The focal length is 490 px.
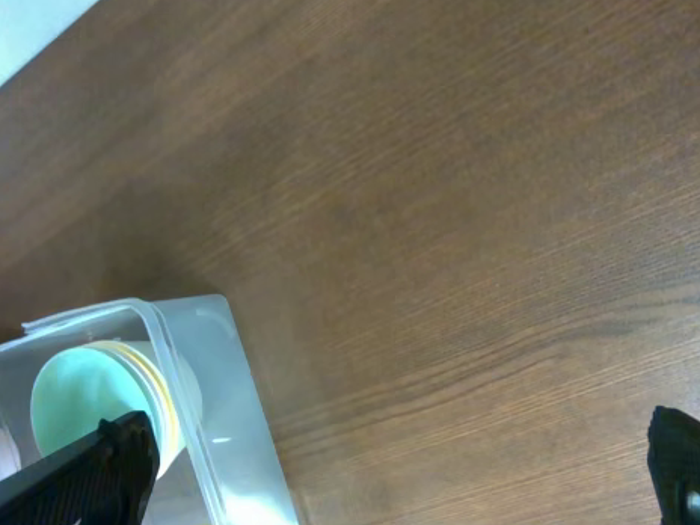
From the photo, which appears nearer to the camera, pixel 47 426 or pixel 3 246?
pixel 47 426

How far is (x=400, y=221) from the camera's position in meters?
0.353

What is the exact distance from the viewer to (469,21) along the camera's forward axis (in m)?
0.323

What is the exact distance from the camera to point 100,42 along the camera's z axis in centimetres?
43.9

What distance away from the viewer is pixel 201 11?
39.9 cm

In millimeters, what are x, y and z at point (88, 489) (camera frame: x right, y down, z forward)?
(-41, 35, 80)

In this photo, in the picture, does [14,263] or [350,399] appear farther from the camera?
[14,263]

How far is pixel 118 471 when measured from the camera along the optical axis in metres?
0.087

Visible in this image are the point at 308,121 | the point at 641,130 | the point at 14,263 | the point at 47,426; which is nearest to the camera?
the point at 641,130

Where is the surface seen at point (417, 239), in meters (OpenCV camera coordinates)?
(0.049, -0.017, 0.350)

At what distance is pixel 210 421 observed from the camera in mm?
340

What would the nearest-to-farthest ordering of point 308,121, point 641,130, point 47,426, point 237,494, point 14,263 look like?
point 641,130, point 237,494, point 308,121, point 47,426, point 14,263

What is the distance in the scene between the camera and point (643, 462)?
30.7 centimetres

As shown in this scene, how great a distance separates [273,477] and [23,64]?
1.423ft

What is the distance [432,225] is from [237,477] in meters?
0.223

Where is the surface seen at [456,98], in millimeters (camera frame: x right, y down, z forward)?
(74, -113, 331)

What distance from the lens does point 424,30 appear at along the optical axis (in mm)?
334

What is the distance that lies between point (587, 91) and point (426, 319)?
0.612 feet

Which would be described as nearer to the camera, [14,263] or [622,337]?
[622,337]

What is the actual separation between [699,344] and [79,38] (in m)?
0.544

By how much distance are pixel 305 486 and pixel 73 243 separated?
0.996ft

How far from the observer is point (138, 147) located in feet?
1.424

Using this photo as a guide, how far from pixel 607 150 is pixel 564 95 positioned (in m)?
0.044
